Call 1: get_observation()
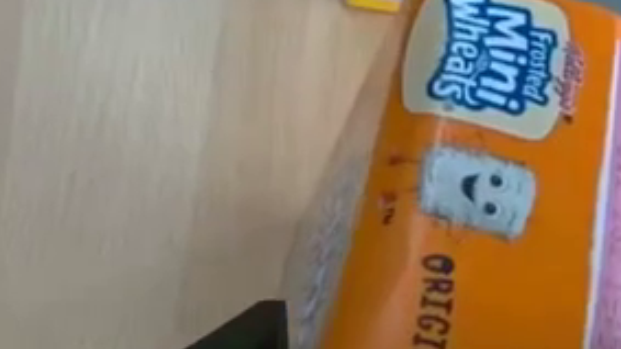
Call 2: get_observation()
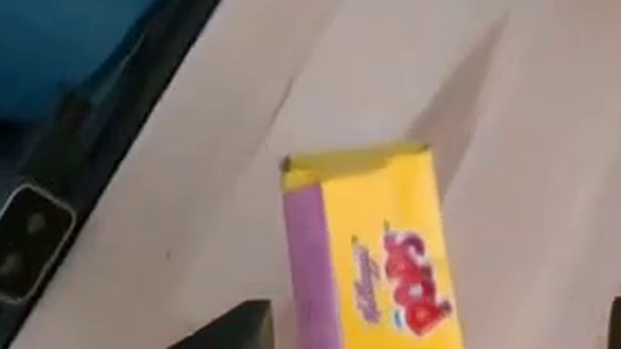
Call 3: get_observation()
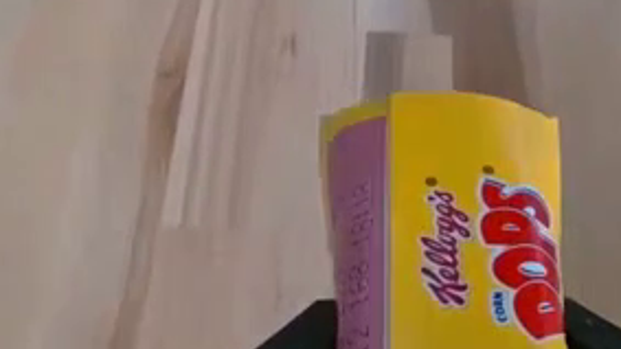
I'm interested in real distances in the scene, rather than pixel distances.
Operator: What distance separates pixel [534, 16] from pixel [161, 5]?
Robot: 19.6 cm.
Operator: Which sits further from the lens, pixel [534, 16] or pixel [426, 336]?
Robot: Pixel [534, 16].
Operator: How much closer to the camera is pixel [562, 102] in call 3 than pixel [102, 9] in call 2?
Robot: 24.9 cm.
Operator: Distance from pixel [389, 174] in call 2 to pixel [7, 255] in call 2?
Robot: 16.7 cm.
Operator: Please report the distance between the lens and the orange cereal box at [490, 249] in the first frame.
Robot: 8.2 cm.
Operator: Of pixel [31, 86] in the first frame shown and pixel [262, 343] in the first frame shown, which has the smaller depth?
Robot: Pixel [262, 343] in the first frame shown.
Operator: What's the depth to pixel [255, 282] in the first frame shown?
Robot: 20.2 cm.
